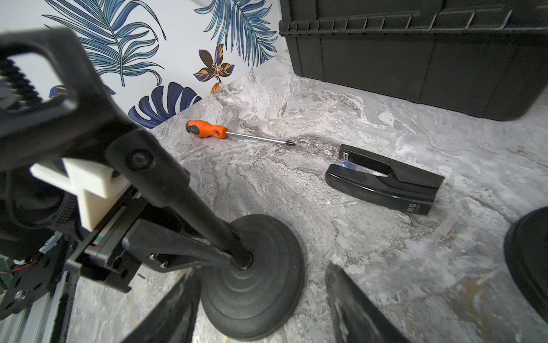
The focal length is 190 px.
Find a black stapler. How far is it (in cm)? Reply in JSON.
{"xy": [396, 186], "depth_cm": 18.9}
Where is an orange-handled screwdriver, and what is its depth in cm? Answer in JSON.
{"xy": [198, 127], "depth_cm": 40.4}
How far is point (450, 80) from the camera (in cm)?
24.2
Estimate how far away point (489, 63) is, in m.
0.20
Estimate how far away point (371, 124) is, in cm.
29.6
